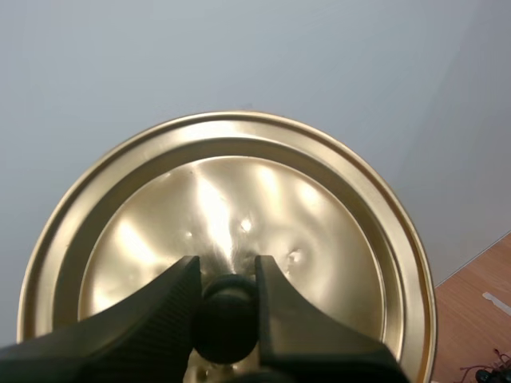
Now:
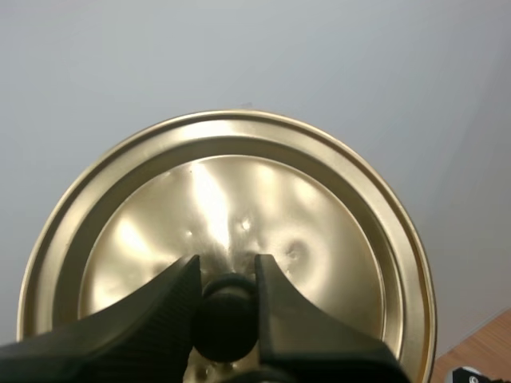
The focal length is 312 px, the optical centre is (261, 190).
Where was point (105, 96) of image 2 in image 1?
[28, 38]
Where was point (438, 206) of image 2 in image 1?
[410, 172]
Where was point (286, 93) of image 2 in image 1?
[251, 44]
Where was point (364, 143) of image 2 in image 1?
[337, 104]
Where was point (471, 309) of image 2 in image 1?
[434, 273]
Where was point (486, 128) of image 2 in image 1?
[461, 92]
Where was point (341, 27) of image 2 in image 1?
out of view
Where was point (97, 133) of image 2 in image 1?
[22, 86]
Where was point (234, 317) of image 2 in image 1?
moved
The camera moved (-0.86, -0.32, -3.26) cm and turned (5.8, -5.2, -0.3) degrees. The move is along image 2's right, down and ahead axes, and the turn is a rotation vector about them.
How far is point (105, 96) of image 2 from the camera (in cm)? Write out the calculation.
Match in image 1: (28, 38)
Lens distortion: small
Without the rotation = (28, 38) rotated by (-5.8, 5.2, 0.3) degrees = (78, 82)
Disparity in x = 78 − 105 = -27 px
Pixels from centre = 78 − 261 = -183 px
Depth = (focal length × move right − pixels from centre × move ahead) / disparity = (312 × (-0.86) − (-183) × (-3.26)) / (-27) = (-268.32 − 596.58) / (-27) = -864.9 / (-27) = 32.0 cm
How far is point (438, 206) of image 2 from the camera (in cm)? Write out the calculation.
Match in image 1: (410, 172)
Lens distortion: small
Without the rotation = (410, 172) rotated by (-5.8, 5.2, 0.3) degrees = (446, 204)
Disparity in x = 446 − 438 = 8 px, too small to triangulate
Estimated depth ≈ 46.0 cm
